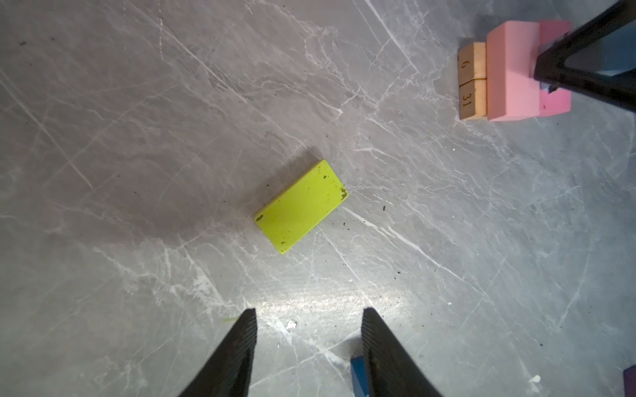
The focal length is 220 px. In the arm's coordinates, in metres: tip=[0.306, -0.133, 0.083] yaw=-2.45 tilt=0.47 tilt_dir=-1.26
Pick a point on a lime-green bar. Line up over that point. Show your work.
Lime-green bar: at (302, 205)
Going straight down, the gripper lands at: (290, 265)
Offset right in the image ≈ 0.007 m
Offset up in the image ≈ 0.043 m
Image right, in the arm's axes = (cos(yaw), sin(yaw)) = (cos(-2.45), sin(-2.45)) = (-0.770, -0.638)
Image up, in the arm's axes = (-sin(yaw), cos(yaw)) = (0.638, -0.770)
Move = offset right × image right + offset up × image up = 0.007 × (-0.770, -0.638) + 0.043 × (0.638, -0.770) = (0.022, -0.038) m
Target = tip + move = (0.306, -0.133) + (0.022, -0.038) = (0.328, -0.171) m
Distance to move = √(0.022² + (-0.038)²) = 0.044 m
Lined up before moving (within 0.02 m)? 0.044 ≥ 0.02, so no
